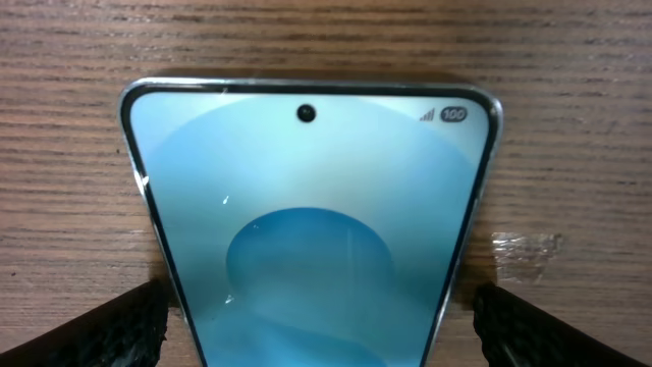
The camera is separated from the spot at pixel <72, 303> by 10.1 centimetres.
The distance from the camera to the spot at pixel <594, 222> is 8.5 centimetres.
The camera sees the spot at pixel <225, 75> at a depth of 6.5 centimetres.
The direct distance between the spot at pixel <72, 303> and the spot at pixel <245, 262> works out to 6.4 centimetres.
